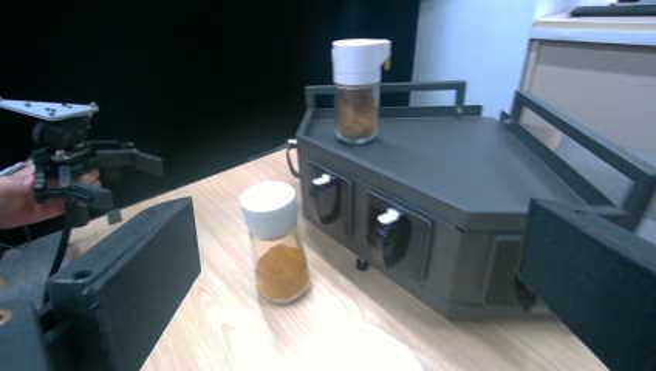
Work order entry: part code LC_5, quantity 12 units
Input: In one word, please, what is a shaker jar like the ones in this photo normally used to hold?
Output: Spices
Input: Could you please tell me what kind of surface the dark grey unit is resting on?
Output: It is resting on a table with a light wood-grain surface.
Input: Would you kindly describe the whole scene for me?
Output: Two clear jars with white lids, each holding an orange-brown powder, are in view: one stands on the tabletop and the other on top of a dark grey unit with rails and black knobs or handles on its front. Dark gripper jaws frame the bottom corners, and a hand is partly visible at the left beside another gripper-like device. The background is black on the left and pale on the right.
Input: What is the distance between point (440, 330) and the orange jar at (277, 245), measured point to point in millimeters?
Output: The real-world distance between point (440, 330) and the orange jar at (277, 245) is approximately 197 mm.
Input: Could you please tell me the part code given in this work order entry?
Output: The part code given is LC_5.
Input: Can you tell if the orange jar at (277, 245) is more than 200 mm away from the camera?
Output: Yep.
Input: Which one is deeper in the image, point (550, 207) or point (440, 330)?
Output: Of point (440, 330) and point (550, 207), the camera is farther from point (440, 330).
